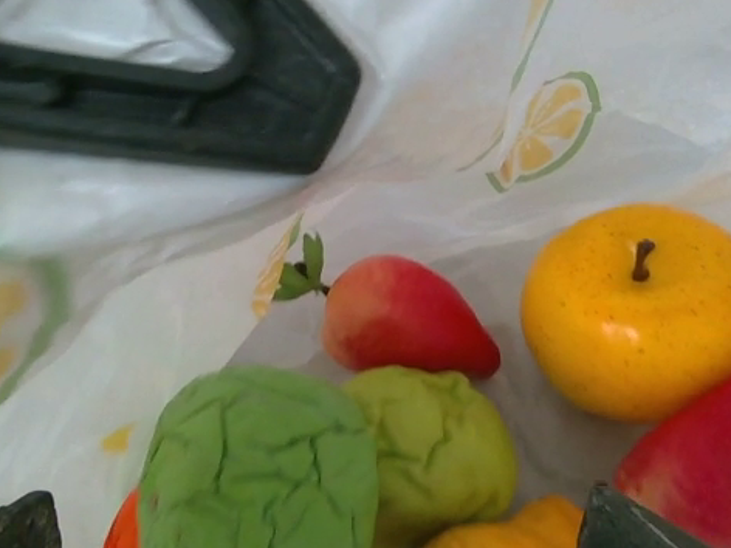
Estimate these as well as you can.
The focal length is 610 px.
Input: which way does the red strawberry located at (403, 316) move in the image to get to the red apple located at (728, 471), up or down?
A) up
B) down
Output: B
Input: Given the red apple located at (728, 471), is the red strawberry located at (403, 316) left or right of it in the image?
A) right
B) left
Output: B
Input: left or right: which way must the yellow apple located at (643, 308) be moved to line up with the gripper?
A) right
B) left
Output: B
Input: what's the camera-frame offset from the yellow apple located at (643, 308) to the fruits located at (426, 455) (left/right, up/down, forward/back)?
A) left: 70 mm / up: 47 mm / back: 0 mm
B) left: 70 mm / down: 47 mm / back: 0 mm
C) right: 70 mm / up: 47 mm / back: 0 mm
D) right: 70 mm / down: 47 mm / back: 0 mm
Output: B
